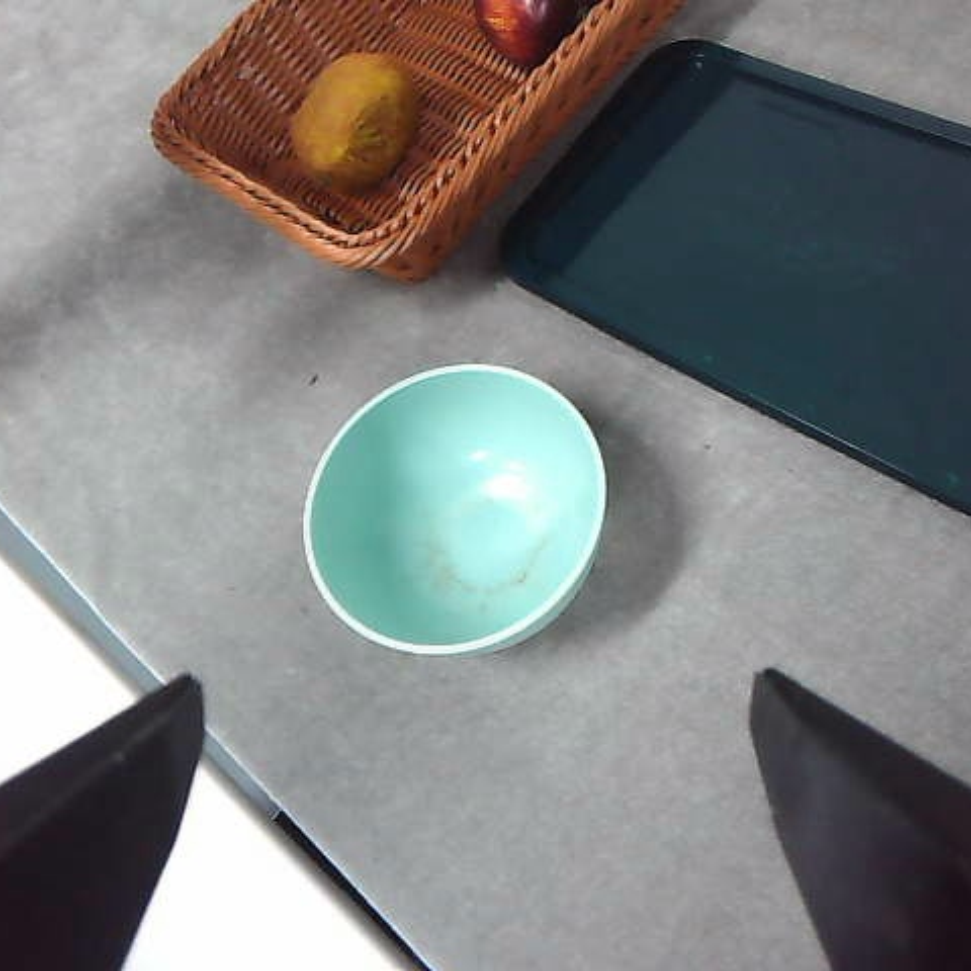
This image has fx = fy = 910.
the basket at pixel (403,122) lateral offset from jaws - 3.7 centimetres to the left
Image vertical correction to aim the gripper at the dark flat plate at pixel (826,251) - up
in-plane offset from the gripper axis to the brown oval fruit - 6.0 centimetres to the left, then 7.6 centimetres up
Aim at the basket image vertical direction - up
the brown oval fruit distance along gripper axis - 37.8 centimetres
fingertip plane to the teal bowl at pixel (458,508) - 26.4 centimetres
